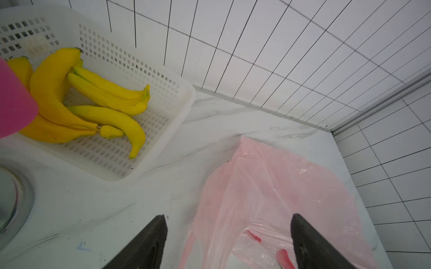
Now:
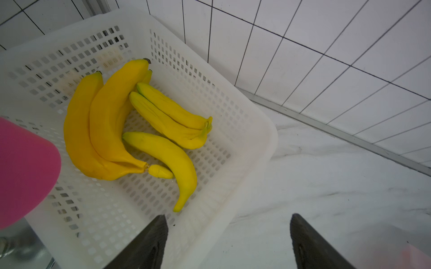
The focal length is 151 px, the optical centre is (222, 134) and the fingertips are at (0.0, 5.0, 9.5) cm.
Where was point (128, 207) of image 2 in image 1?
[87, 163]
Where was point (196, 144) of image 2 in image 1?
[140, 108]
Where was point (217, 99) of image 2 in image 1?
[150, 75]
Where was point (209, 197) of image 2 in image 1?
[157, 145]
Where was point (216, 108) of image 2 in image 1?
[150, 84]
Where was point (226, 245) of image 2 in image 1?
[176, 174]
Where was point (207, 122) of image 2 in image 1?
[145, 90]
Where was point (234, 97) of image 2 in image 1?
[163, 71]
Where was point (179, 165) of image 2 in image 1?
[127, 125]
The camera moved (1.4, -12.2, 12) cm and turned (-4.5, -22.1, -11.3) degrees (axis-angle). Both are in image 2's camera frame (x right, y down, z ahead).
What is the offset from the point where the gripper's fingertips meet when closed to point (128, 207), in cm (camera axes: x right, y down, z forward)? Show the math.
Same point in image 1: (87, 163)
Lens distortion: small
Without the rotation = (87, 163) rotated by (4.5, 22.1, 11.3) degrees = (167, 130)
Parallax in y = 130 − 207 = -77 px
Pixels from centre = 130 − 134 = -4 px
Depth = (focal length × move down − pixels from centre × move ahead) / parallax = (151 × (-12.2) − (-4) × 12) / (-77) = (-1842.2 − (-48)) / (-77) = -1794.2 / (-77) = 23.3 cm
Right of the camera ≈ -14.6 cm
Down from the camera ≈ 10.5 cm
From the fingertips = (right, down, depth) − fingertips = (-14.6, 10.5, 23.3) − (0.0, 5.0, 9.5) = (-14.6, 5.5, 13.8) cm
If I closed now, would that point be between the fingertips? no
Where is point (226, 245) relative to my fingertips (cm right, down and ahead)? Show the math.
Same point in image 1: (176, 174)
Lens distortion: small
Without the rotation = (176, 174) rotated by (4.5, 22.1, 11.3) degrees = (230, 156)
Parallax in y = 156 − 245 = -89 px
Pixels from centre = 156 − 134 = 22 px
Depth = (focal length × move down − pixels from centre × move ahead) / parallax = (151 × (-12.2) − 22 × 12) / (-89) = (-1842.2 − 264) / (-89) = -2106.2 / (-89) = 23.7 cm
Right of the camera ≈ 0.6 cm
Down from the camera ≈ 16.4 cm
From the fingertips = (right, down, depth) − fingertips = (0.6, 16.4, 23.7) − (0.0, 5.0, 9.5) = (0.6, 11.4, 14.2) cm
If I closed now, would that point be between the fingertips? no
